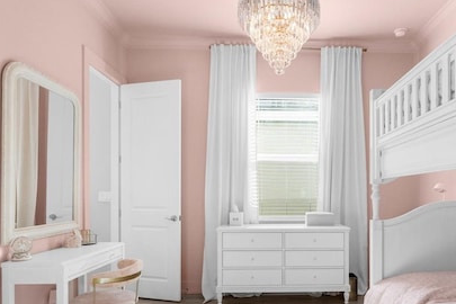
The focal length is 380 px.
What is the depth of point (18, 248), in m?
2.402
